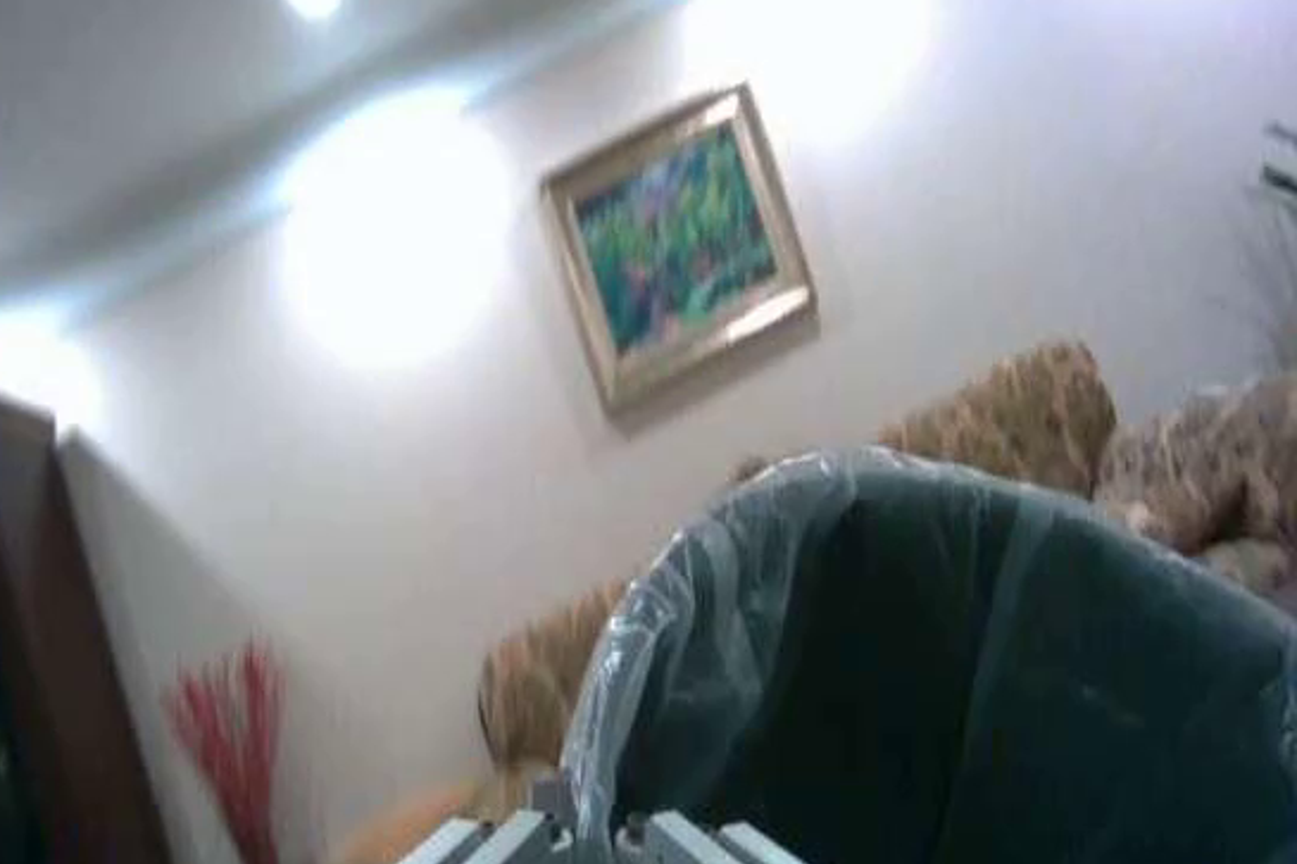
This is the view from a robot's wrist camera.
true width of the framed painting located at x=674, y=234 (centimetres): 80
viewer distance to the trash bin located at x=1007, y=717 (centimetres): 29
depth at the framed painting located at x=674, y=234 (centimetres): 270
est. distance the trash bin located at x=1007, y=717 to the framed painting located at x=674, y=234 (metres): 2.58
